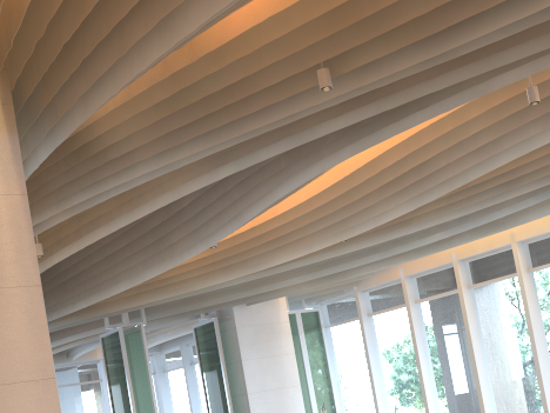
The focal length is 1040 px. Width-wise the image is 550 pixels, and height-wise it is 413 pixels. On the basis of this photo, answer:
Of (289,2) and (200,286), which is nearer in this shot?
(289,2)

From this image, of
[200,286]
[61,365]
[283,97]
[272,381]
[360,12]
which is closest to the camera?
[360,12]

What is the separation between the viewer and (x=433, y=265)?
732 inches

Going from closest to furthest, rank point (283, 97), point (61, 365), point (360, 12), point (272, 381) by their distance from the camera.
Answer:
point (360, 12) → point (283, 97) → point (272, 381) → point (61, 365)

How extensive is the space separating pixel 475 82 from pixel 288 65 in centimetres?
159

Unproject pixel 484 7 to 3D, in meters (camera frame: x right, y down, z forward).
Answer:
(1.28, -1.21, 6.50)

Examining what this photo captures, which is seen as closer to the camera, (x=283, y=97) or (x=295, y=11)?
(x=295, y=11)

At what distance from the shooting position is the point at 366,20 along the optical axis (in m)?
6.95

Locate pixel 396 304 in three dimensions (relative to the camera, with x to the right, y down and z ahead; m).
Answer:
(2.32, 1.85, 19.70)

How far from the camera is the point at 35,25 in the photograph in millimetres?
6485

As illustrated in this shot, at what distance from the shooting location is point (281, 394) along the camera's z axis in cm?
1952

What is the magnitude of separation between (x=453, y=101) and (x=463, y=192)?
507cm

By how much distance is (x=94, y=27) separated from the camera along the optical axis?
6.24 meters

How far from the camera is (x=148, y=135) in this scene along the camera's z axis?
8.37m

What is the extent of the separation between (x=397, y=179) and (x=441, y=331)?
7.39 metres

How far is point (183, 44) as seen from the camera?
646cm

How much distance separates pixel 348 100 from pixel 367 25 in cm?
130

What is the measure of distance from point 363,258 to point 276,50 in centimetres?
958

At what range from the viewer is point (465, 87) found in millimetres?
8130

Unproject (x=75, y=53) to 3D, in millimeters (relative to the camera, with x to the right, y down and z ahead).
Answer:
(-1207, -916, 6538)

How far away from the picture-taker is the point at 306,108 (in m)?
7.79

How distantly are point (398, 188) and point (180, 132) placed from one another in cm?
433
